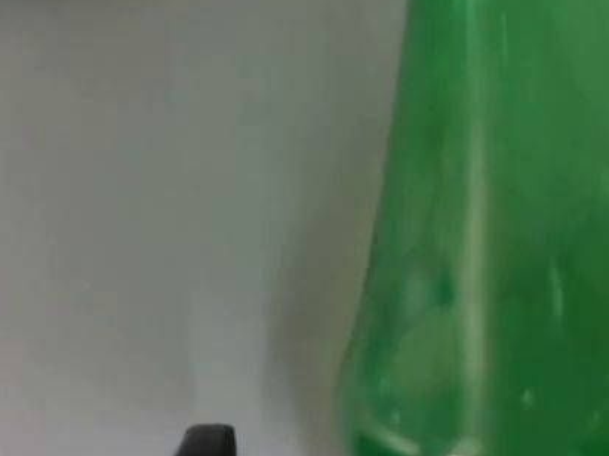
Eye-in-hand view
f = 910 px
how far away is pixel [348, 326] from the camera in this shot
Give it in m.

About 0.142 meters from the camera.

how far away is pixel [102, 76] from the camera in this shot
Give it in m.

About 0.131 meters from the camera.

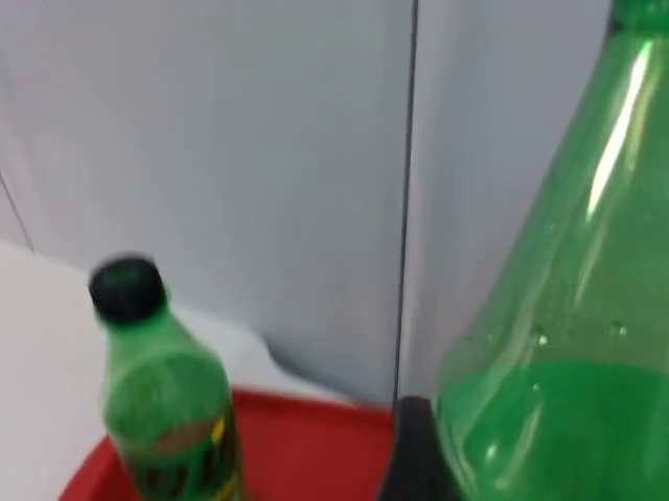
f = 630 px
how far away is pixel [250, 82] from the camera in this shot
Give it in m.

About 0.384 meters from the camera.

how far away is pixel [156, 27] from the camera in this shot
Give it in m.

About 0.389 meters from the camera.

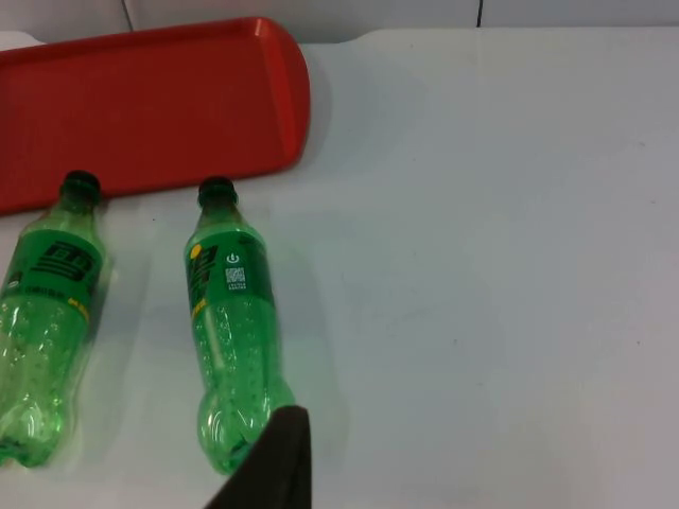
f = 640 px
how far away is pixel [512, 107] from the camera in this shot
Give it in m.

About 0.627 meters from the camera.

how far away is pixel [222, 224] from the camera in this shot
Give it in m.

About 0.467 meters from the camera.

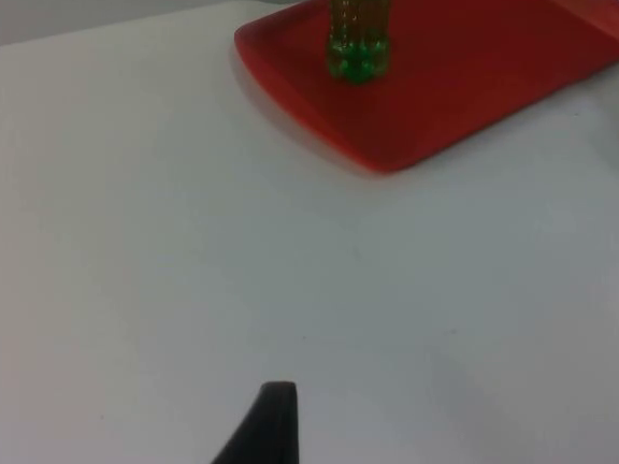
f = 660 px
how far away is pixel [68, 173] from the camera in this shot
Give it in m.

About 0.571 meters from the camera.

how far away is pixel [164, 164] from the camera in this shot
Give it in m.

About 0.576 meters from the camera.

